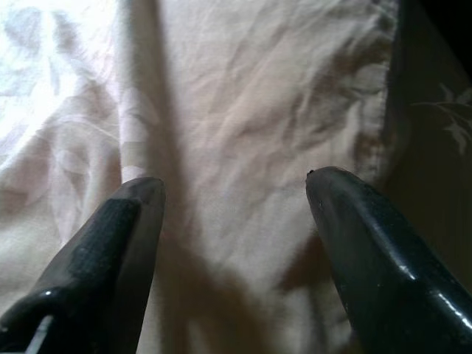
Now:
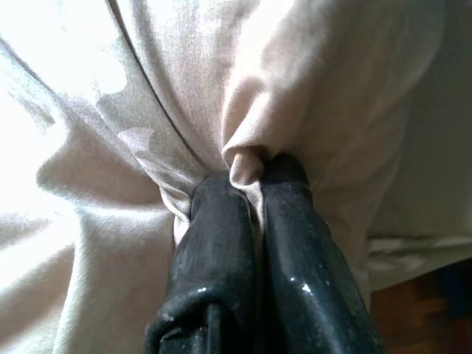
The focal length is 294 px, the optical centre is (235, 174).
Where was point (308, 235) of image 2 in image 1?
on the gripper
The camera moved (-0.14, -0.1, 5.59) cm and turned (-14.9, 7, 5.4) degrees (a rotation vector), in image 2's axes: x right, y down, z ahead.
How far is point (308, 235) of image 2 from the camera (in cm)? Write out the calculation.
Match in image 1: it moves with the camera, so can't triangulate
Depth ≈ 6.0 cm
